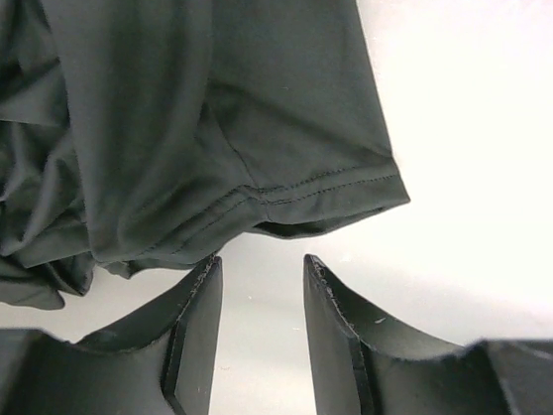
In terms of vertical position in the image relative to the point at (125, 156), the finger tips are further down.
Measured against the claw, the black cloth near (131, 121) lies left.
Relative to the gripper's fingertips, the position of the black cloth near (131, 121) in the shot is higher.
